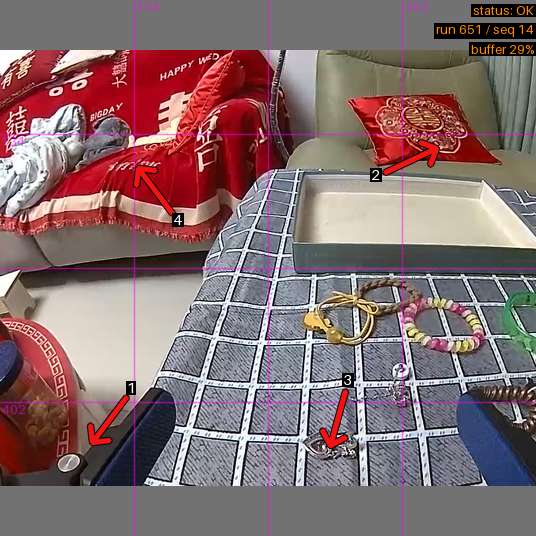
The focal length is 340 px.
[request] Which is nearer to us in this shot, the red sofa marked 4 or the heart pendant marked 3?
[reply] The heart pendant
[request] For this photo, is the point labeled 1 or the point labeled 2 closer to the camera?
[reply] The point labeled 1
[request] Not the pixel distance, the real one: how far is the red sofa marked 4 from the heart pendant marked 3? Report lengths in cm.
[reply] 109.4cm
